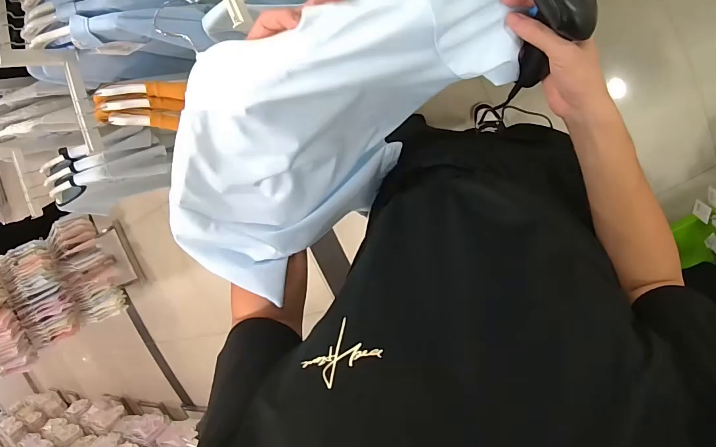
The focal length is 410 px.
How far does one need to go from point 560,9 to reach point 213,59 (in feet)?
1.05

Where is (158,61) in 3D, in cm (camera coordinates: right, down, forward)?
(-45.7, -35.5, 78.4)

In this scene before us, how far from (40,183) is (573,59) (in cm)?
125.0

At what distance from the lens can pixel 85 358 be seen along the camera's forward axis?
364.8cm

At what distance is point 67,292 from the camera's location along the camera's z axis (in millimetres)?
1801

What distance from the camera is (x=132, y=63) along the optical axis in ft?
2.60

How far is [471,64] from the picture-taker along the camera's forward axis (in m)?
0.38

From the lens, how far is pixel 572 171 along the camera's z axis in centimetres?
44.1

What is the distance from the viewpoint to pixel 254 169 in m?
0.38

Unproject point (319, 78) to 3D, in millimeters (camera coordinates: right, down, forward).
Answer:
(-33, -125, 332)

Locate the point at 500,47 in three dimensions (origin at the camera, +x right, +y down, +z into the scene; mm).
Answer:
(144, -172, 359)

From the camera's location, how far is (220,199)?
39.1 centimetres

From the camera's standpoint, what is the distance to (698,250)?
0.85 metres

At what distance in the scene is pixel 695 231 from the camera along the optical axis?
982mm
